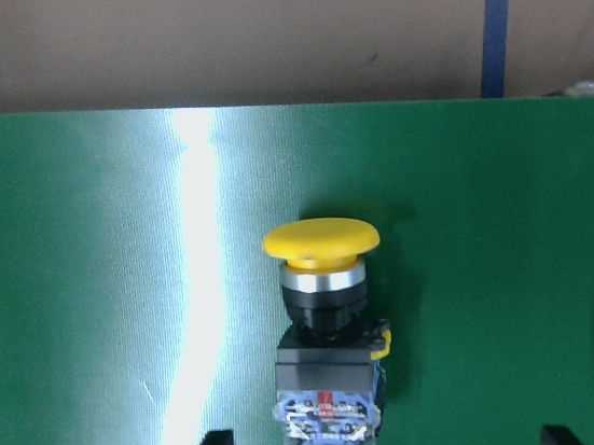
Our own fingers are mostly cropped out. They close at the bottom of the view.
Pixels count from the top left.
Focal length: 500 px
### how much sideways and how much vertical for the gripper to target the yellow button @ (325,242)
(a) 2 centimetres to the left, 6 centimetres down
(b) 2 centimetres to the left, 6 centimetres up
b

